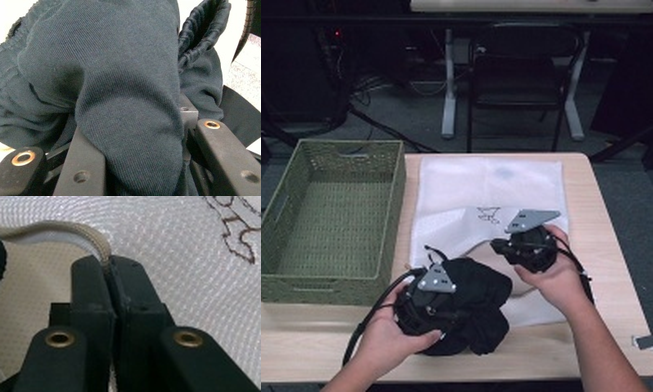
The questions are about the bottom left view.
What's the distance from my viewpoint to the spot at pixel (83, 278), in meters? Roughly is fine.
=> The depth is 0.10 meters.
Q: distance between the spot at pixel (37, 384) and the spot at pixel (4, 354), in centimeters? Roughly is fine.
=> Somewhere around 15 centimeters.
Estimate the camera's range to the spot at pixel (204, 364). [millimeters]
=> Roughly 69 millimeters from the viewpoint.
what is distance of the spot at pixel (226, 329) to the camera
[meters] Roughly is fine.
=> That's 0.23 meters.
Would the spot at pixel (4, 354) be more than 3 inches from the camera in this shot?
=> yes
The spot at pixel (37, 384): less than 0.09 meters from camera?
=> yes
